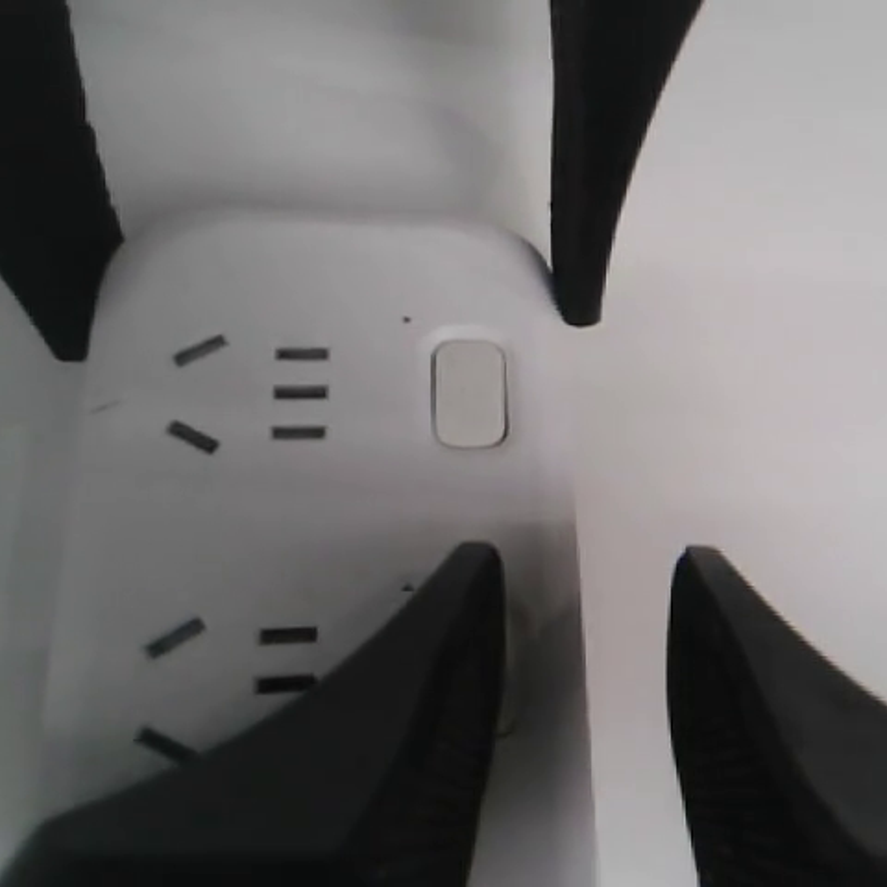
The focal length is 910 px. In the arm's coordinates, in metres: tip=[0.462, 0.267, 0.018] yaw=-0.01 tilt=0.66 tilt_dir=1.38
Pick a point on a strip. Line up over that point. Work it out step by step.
Strip: at (193, 627)
Spot straight below the gripper: (577, 660)
Gap right in the image ≈ -0.050 m
Gap up in the image ≈ 0.002 m
Image right, in the arm's axes = (cos(yaw), sin(yaw)) = (cos(-0.01), sin(-0.01)) = (1.000, -0.010)
Image up, in the arm's axes = (-sin(yaw), cos(yaw)) = (0.010, 1.000)
Move = gap right × image right + gap up × image up = -0.050 × (1.000, -0.010) + 0.002 × (0.010, 1.000) = (-0.050, 0.003) m
New position = tip + move = (0.462, 0.267) + (-0.050, 0.003) = (0.412, 0.270) m
Length of the move = √((-0.050)² + 0.003²) = 0.050 m
Already lined up (within 0.02 m)? 0.050 ≥ 0.02, so no
